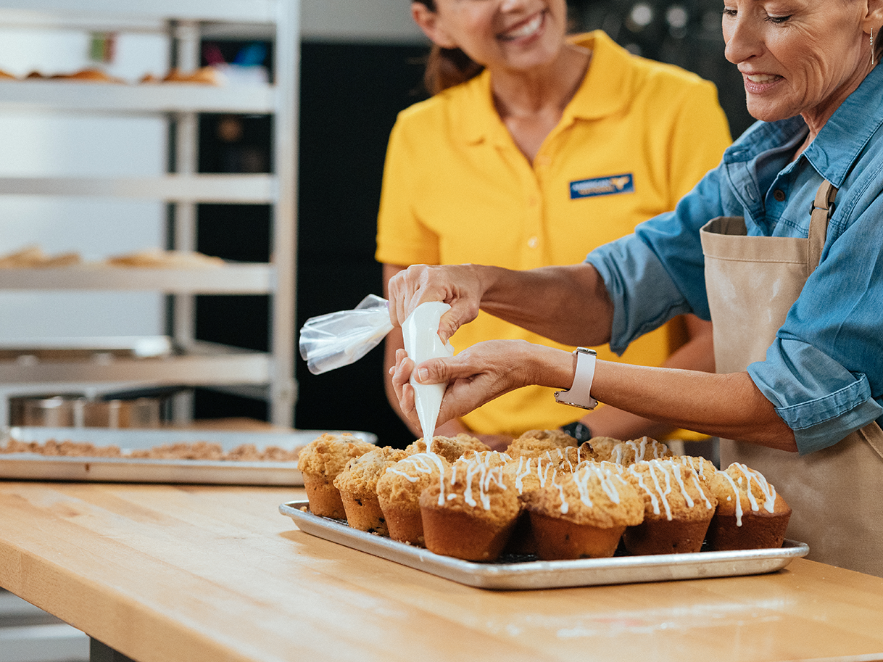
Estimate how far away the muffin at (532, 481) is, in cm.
152.7
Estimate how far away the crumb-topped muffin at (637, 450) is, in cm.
170.3
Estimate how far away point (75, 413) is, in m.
2.66
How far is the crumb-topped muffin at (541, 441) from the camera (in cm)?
174.4
